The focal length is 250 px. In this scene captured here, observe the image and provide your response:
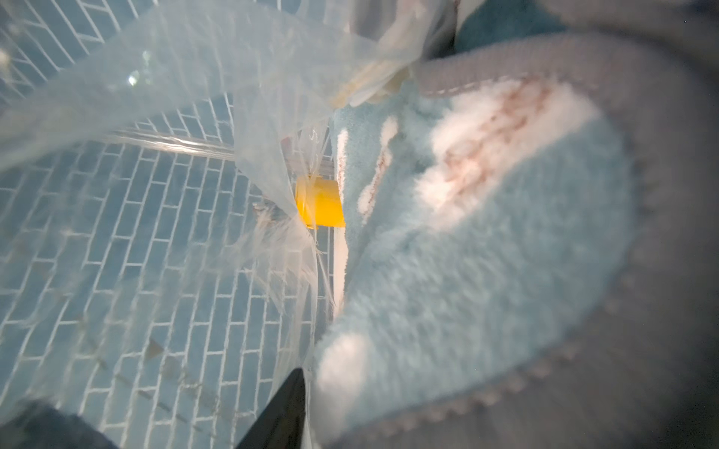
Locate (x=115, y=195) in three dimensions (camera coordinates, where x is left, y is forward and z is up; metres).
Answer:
(0.617, 0.633, 0.083)

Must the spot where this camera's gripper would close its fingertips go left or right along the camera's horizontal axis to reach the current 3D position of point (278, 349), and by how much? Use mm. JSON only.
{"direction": "left", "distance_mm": 210}

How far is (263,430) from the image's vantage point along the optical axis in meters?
0.065

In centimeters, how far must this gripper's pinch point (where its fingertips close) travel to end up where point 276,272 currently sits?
64.9

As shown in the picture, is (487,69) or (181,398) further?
(181,398)

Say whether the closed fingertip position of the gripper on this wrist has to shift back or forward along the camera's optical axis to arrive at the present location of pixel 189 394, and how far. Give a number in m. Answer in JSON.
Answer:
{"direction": "forward", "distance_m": 0.464}

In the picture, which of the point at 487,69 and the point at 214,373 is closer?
the point at 487,69

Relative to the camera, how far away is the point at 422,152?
0.075 m

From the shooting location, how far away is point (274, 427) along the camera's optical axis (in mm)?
66

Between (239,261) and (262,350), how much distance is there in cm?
22.0

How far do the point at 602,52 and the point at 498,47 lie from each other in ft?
0.069

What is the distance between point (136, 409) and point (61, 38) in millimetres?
693

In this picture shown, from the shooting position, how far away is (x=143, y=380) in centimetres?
54.2

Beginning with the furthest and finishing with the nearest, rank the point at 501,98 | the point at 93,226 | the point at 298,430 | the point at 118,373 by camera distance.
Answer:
the point at 93,226 → the point at 118,373 → the point at 298,430 → the point at 501,98

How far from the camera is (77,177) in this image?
0.620 meters

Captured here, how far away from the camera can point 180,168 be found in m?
0.702

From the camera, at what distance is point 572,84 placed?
0.051m

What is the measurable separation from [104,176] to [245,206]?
33.5 centimetres

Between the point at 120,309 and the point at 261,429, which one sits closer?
the point at 261,429

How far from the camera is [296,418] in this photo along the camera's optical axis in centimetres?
8.0

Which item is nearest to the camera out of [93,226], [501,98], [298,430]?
[501,98]

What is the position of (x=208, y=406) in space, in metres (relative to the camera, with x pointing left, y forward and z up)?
(0.342, 0.563, -0.367)

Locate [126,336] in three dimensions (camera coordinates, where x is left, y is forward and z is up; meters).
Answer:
(0.519, 0.554, -0.218)

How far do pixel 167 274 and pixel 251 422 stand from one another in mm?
383

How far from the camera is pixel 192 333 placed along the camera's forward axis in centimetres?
59.4

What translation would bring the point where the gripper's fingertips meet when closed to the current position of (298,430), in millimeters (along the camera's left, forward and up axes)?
(21, -12, -11)

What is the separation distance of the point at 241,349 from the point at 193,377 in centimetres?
10.6
